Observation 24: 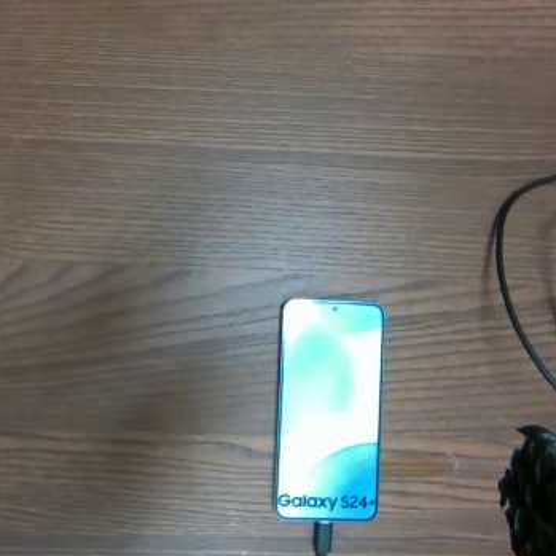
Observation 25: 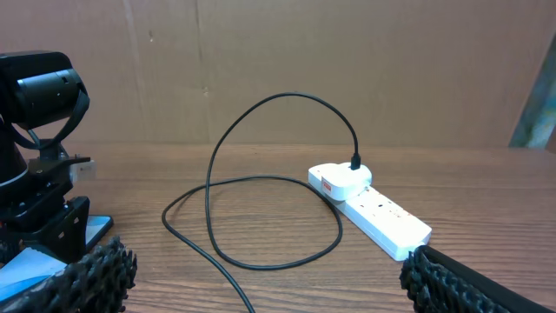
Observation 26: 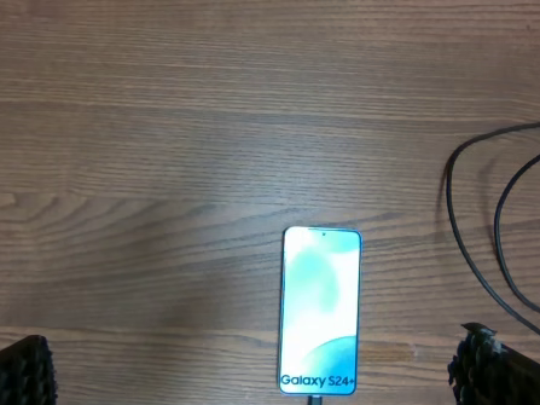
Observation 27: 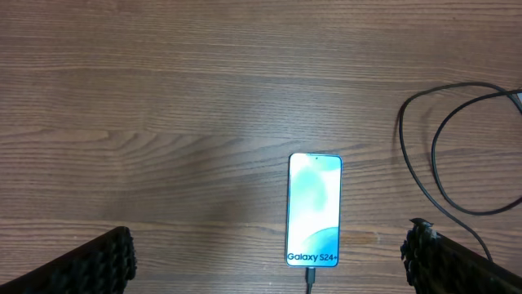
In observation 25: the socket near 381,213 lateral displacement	Right 137 millimetres
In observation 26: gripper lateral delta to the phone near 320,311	Right 74 millimetres
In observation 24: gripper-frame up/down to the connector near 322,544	Down 258 millimetres
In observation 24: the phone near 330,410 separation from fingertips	292 millimetres
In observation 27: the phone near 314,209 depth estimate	372 millimetres
